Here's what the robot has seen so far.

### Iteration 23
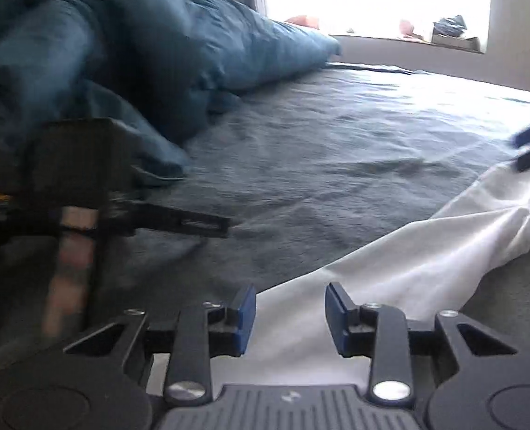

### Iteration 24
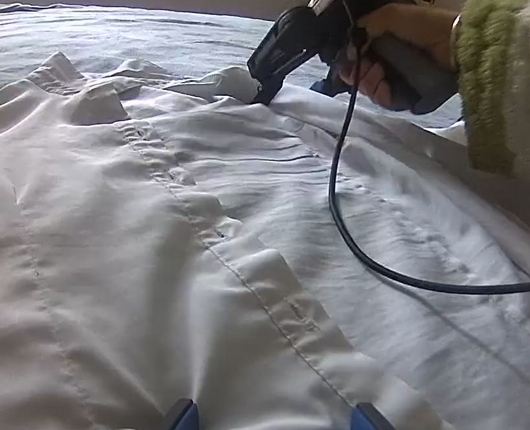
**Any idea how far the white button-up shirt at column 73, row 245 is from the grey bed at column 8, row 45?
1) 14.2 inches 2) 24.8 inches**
2

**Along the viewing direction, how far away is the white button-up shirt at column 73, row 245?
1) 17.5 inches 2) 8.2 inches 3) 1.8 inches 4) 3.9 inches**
2

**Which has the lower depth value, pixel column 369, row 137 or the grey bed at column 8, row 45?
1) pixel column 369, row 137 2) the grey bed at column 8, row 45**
1

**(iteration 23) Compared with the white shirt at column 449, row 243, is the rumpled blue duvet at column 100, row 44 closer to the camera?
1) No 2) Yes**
1

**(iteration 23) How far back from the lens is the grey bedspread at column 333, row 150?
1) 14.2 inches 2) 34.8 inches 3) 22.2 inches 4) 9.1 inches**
3

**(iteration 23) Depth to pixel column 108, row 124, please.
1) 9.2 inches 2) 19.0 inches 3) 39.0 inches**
1

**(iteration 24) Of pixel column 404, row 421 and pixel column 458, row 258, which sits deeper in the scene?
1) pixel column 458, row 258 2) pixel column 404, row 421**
1

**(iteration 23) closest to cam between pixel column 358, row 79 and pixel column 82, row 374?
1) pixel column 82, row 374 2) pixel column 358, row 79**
1

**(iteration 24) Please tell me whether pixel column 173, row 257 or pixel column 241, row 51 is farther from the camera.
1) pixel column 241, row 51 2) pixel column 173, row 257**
1

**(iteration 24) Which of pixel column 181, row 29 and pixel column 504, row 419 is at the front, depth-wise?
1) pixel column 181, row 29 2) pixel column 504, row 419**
2

